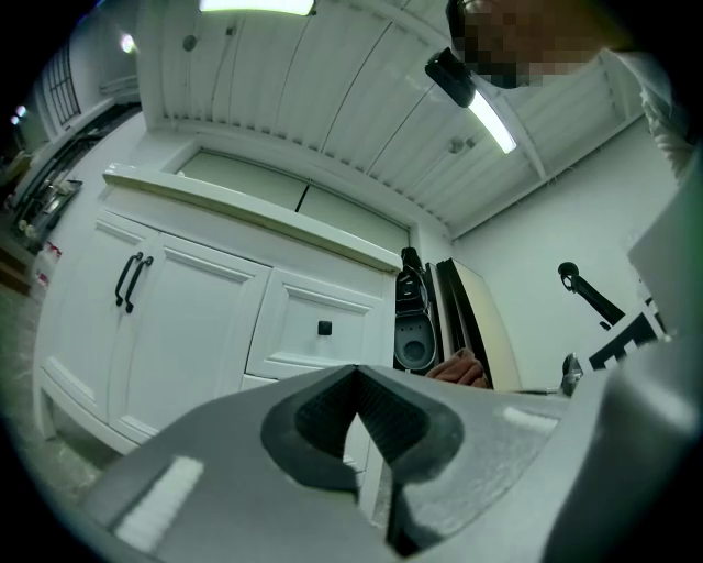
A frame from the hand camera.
measured depth of the cabinet at <219, 319>:
0.27 metres
the spot at <412, 306> depth value:
1.37 metres
sensor-to-spot at <379, 296> distance:
0.47 metres
depth gap the spot at <502, 261> vs the spot at <442, 393>:
1.97 metres
the spot at <313, 142> depth value:
1.86 metres
the spot at <491, 180> depth (from camera):
1.80 metres
